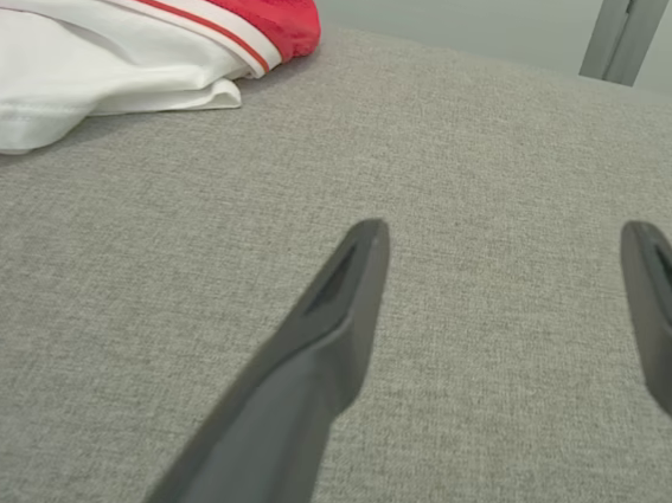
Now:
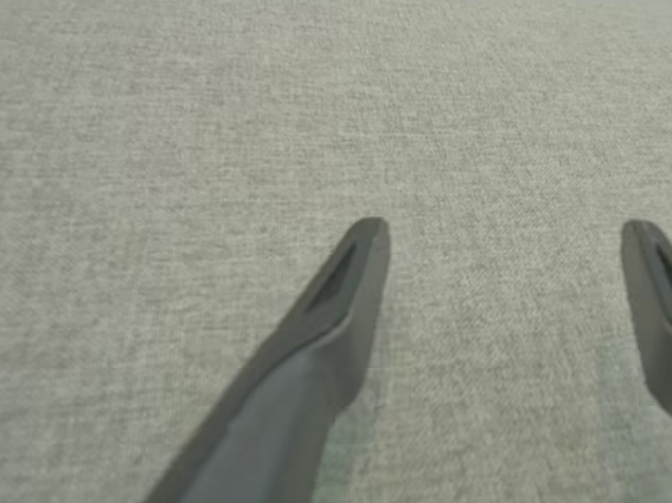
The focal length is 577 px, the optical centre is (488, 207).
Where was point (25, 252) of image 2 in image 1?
[458, 188]
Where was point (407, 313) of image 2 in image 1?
[606, 242]
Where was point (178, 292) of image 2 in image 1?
[517, 214]
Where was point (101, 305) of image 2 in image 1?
[490, 212]
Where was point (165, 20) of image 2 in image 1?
[484, 97]
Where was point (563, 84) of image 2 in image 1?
out of view
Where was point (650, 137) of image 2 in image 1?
out of view
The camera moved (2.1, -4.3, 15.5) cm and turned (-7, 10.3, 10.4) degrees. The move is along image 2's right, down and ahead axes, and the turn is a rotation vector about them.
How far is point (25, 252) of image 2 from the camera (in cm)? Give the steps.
Match in image 1: (458, 188)
Lens distortion: too large to triangulate
Estimated depth ≈ 10.6 cm
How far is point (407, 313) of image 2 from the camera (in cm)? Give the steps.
Match in image 1: (606, 242)
Lens distortion: small
With the camera's turn undone = (606, 242) rotated by (7, -10.3, -10.4) degrees = (499, 159)
Parallax in y = 159 - 313 = -154 px
Pixels from centre = 159 - 207 = -48 px
Depth = (focal length * move down - pixels from centre * move ahead) / parallax = (577 * (-4.3) - (-48) * 15.5) / (-154) = (-2481.1 - (-744)) / (-154) = -1737.1 / (-154) = 11.3 cm
